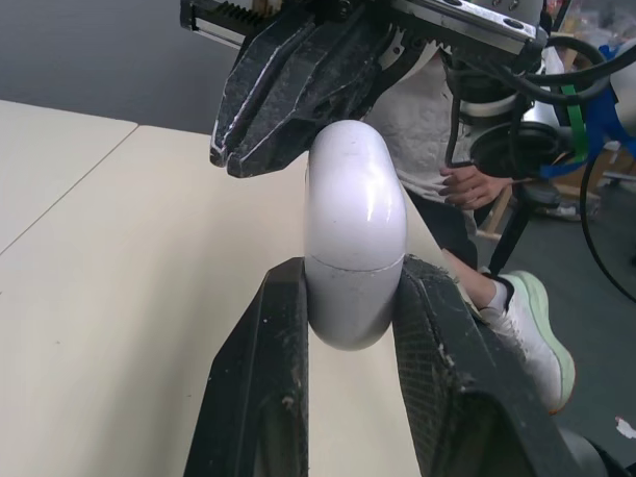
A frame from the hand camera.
### From the point at (381, 324), how far is the point at (535, 90)?
A. 0.034 meters
B. 0.119 meters
C. 0.051 meters
D. 0.078 meters
B

### From the point at (386, 35), how far is the point at (345, 199)?
A. 0.152 meters
B. 0.072 meters
C. 0.104 meters
B

### From the point at (222, 355), how far is the point at (384, 202)?
A. 0.040 meters
B. 0.023 meters
A

### So how far away from us is the point at (381, 324) in this picture?
A. 0.085 meters
B. 0.023 meters
C. 0.044 meters
D. 0.012 meters
A

### Distance from camera: which is greater, the point at (384, 202) or the point at (535, 90)?
A. the point at (535, 90)
B. the point at (384, 202)
A

### How much distance separates the camera from the point at (222, 355)?
A. 0.010 meters
B. 0.019 meters
C. 0.036 meters
D. 0.066 meters
D

### Which is closer: the point at (386, 35), the point at (345, 199)?
A. the point at (386, 35)
B. the point at (345, 199)
B

### Depth reading at the point at (345, 216)?
A. 0.023 meters
B. 0.042 meters
C. 0.137 meters
D. 0.076 meters
D

